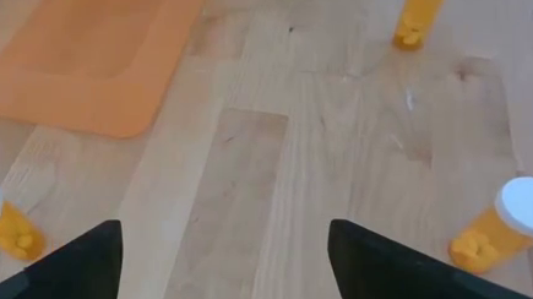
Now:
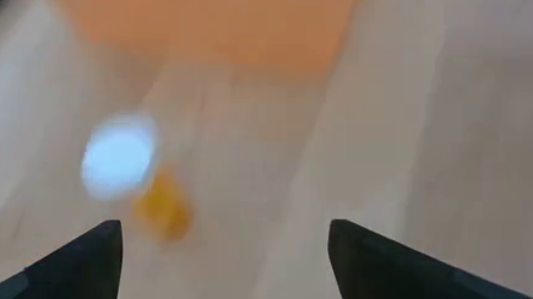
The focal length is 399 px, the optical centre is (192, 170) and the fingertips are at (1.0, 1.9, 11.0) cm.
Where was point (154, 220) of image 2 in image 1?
[12, 252]
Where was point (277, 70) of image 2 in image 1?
[113, 132]
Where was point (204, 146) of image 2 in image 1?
[57, 194]
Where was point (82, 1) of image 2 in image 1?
out of view
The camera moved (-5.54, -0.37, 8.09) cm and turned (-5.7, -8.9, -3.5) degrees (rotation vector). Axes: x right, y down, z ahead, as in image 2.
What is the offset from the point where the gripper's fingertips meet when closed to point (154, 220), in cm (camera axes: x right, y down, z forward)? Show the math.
In image 1: (12, 252)
Lens distortion: small
With the camera's turn undone = (12, 252) rotated by (5.7, 8.9, 3.5) degrees = (81, 199)
Shift in x = 81 - 154 = -73 px
Pixels from centre = 81 - 192 = -111 px
Depth = (focal length * move right - pixels from centre * move ahead) / shift = (399 * (-5.54) - (-111) * 8.09) / (-73) = (-2210.46 - (-897.99)) / (-73) = -1312.47 / (-73) = 18.0 cm
Right of the camera = (x - centre x) * depth / focal length = (154 - 192) * 18.0 / 399 = -1.7 cm
Down from the camera = (y - centre y) * depth / focal length = (220 - 170) * 18.0 / 399 = 2.3 cm
Offset = (right, down, depth) - fingertips = (-1.7, 2.3, 18.0) - (1.0, 1.9, 11.0) = (-2.7, 0.4, 7.0) cm
Would closing now pinch that exact spot? no
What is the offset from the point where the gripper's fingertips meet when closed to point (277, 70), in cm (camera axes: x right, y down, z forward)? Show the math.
In image 1: (113, 132)
Lens distortion: small
With the camera's turn undone = (113, 132) rotated by (5.7, 8.9, 3.5) degrees = (179, 90)
Shift in x = 179 - 277 = -98 px
Pixels from centre = 179 - 192 = -13 px
Depth = (focal length * move right - pixels from centre * move ahead) / shift = (399 * (-5.54) - (-13) * 8.09) / (-98) = (-2210.46 - (-105.17)) / (-98) = -2105.29 / (-98) = 21.5 cm
Right of the camera = (x - centre x) * depth / focal length = (277 - 192) * 21.5 / 399 = 4.6 cm
Down from the camera = (y - centre y) * depth / focal length = (70 - 170) * 21.5 / 399 = -5.4 cm
Offset = (right, down, depth) - fingertips = (4.6, -5.4, 21.5) - (1.0, 1.9, 11.0) = (3.6, -7.3, 10.5) cm
Would closing now pinch that exact spot? no
